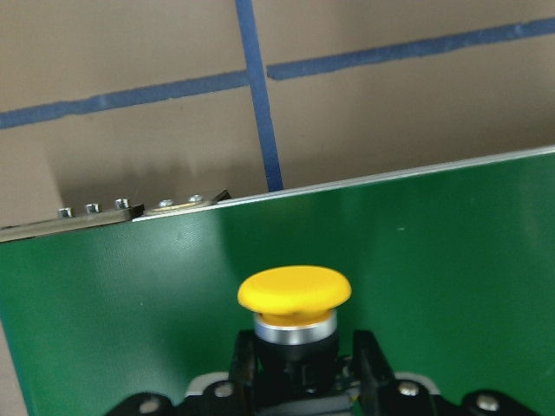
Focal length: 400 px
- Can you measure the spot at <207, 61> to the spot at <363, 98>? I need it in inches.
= 4.0
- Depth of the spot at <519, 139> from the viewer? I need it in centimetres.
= 26.2
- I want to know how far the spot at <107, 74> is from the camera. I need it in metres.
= 0.251
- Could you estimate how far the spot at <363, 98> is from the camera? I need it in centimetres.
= 25.6
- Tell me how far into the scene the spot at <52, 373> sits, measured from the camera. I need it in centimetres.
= 20.5
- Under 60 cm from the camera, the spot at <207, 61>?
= yes
